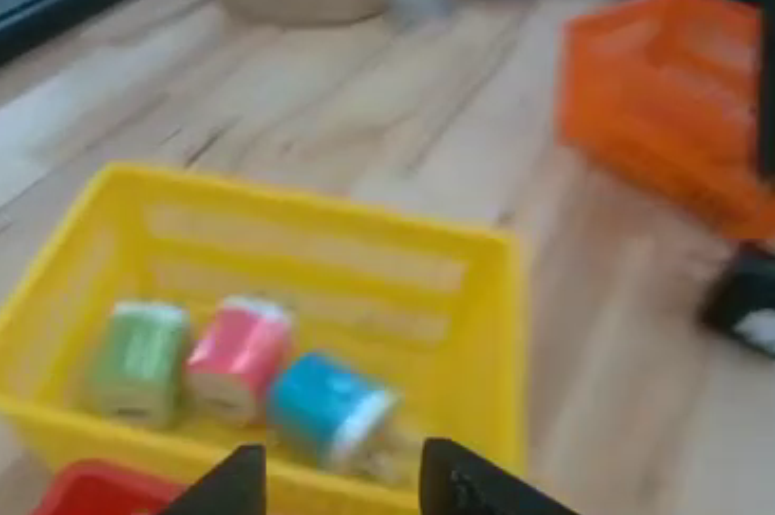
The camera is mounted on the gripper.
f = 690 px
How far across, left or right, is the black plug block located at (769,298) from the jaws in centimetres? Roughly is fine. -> 18 cm right
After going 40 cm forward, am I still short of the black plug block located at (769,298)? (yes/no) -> no
